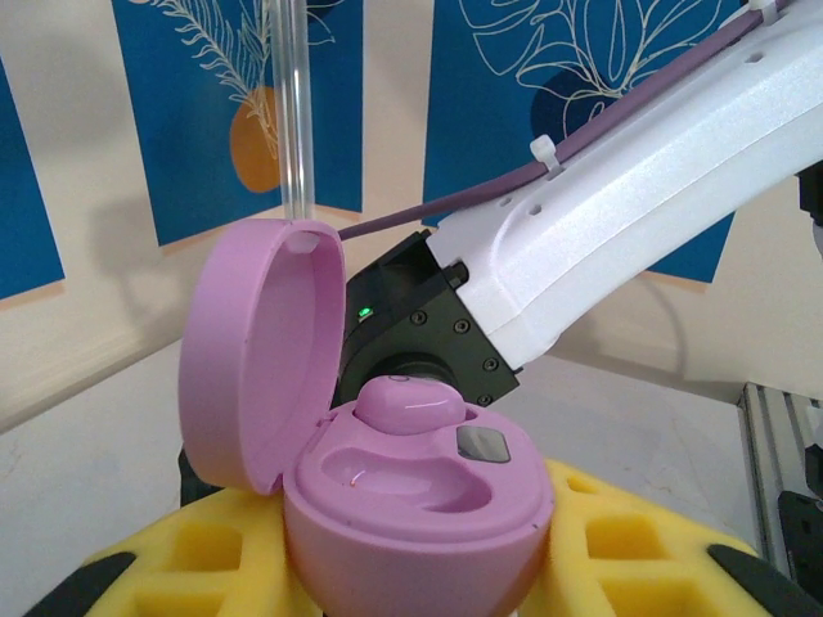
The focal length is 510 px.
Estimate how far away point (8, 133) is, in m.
0.485
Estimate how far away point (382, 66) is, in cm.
73.3
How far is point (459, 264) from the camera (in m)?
0.191
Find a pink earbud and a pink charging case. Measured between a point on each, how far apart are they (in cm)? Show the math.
Pink earbud: at (399, 405), depth ~ 8.6 cm
Pink charging case: at (455, 500), depth ~ 7.0 cm
Offset in the image plane ~ 1.3 cm
Depth offset = 8.6 - 7.0 = 1.6 cm
Straight-line distance = sqrt(offset in the image plane**2 + depth offset**2) = sqrt(1.3**2 + 1.6**2) = 2.1 cm
